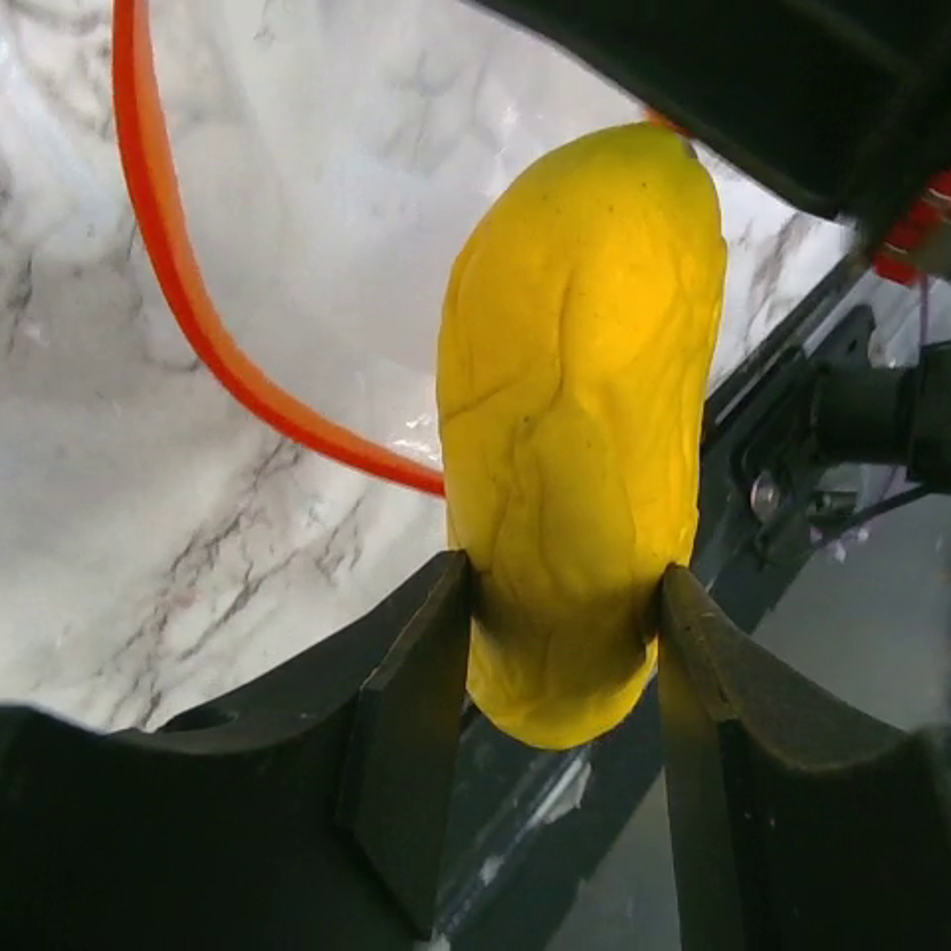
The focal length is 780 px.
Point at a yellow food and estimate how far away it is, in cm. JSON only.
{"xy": [577, 357], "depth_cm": 11.5}
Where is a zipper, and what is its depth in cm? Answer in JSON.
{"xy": [135, 80], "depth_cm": 20.9}
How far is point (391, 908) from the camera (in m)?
0.087
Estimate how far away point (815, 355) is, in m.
0.503
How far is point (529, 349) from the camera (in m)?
0.116
